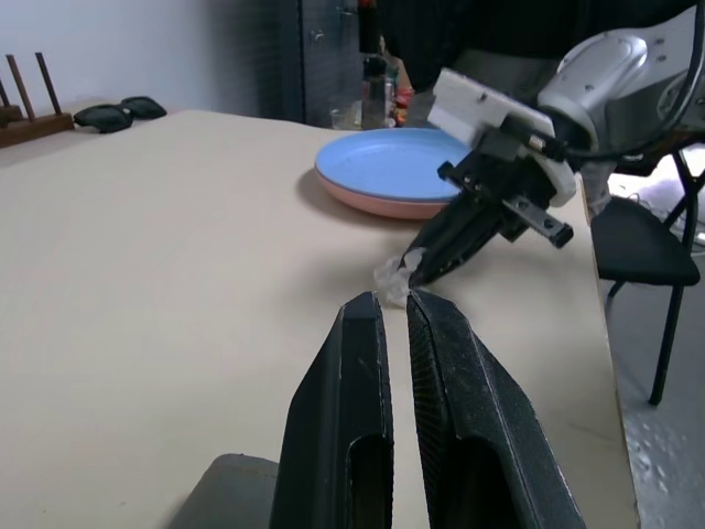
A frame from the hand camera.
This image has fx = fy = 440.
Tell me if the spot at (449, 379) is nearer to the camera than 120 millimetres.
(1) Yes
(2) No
(1) Yes
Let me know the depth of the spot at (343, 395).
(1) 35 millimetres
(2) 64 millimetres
(2) 64 millimetres
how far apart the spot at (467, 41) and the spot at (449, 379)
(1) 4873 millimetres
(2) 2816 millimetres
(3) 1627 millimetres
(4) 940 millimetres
(4) 940 millimetres
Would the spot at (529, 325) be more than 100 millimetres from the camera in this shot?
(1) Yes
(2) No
(1) Yes
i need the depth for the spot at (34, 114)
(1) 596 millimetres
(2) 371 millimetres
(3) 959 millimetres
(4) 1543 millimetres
(1) 596 millimetres
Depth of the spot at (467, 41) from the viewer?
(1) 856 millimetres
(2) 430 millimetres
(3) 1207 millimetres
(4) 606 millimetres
(1) 856 millimetres
